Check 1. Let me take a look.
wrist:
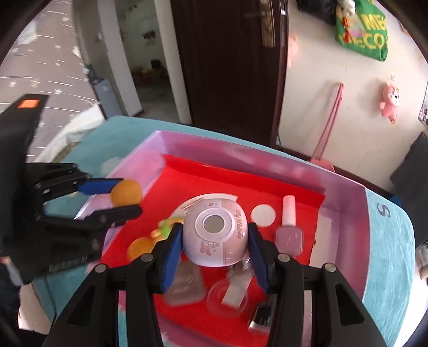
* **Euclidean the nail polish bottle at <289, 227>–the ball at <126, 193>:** 0.18 m.
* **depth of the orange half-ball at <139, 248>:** 0.17 m.
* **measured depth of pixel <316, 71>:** 0.66 m.
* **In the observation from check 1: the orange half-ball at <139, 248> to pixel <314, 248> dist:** 0.22 m.
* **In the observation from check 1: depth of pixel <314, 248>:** 0.17 m.
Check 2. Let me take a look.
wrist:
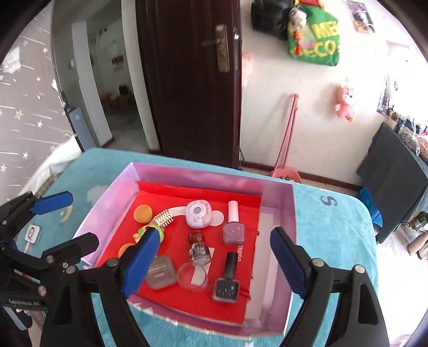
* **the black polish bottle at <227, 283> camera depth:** 0.19 m.
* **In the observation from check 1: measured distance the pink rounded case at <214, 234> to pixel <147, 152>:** 0.19 m.
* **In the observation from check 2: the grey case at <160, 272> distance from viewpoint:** 0.20 m.
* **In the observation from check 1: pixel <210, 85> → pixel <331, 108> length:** 0.82 m.
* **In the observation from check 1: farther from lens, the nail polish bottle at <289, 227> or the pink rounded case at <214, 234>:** The nail polish bottle.
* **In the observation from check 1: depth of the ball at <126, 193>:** 0.15 m.
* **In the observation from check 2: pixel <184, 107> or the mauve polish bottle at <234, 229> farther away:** Pixel <184, 107>.
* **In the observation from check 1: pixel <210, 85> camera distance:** 0.94 m.
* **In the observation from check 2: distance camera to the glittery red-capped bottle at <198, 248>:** 0.22 m.
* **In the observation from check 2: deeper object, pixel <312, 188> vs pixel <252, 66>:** Pixel <252, 66>.
